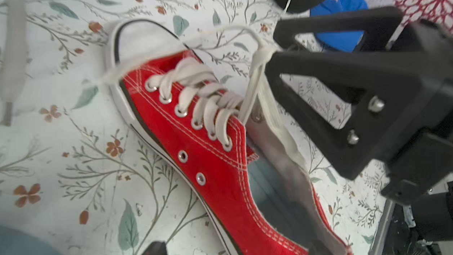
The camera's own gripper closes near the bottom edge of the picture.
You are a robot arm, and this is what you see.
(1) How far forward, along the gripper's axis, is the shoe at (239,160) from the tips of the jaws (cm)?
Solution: In the gripper's forward direction, the gap from the tips to the shoe at (239,160) measures 5.7 cm.
